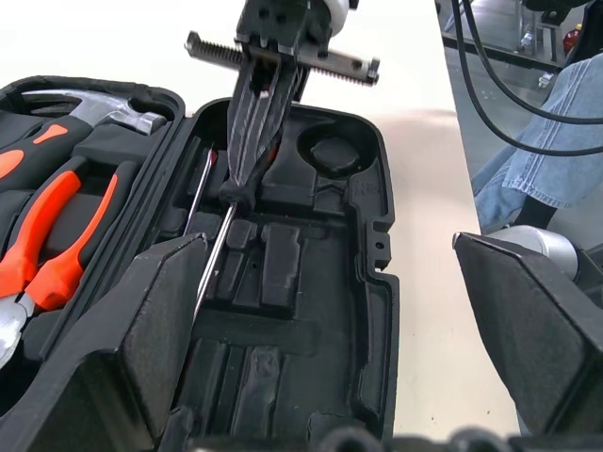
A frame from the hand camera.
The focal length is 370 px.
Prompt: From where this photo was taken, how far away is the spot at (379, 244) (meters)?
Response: 0.213 m

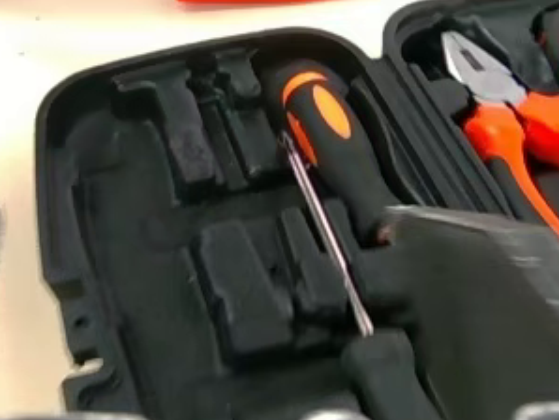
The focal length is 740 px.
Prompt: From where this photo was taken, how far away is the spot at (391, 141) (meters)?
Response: 0.292 m

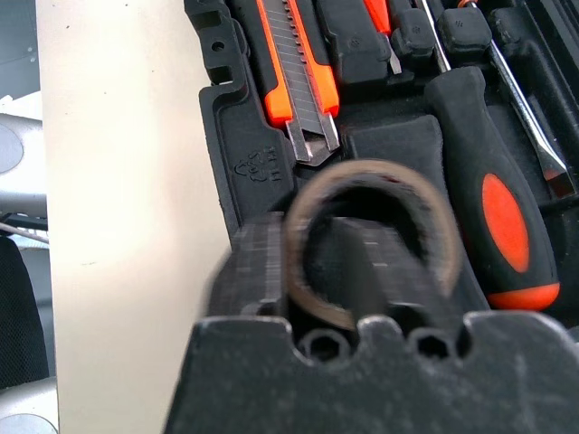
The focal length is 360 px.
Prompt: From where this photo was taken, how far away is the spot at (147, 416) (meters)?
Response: 0.124 m

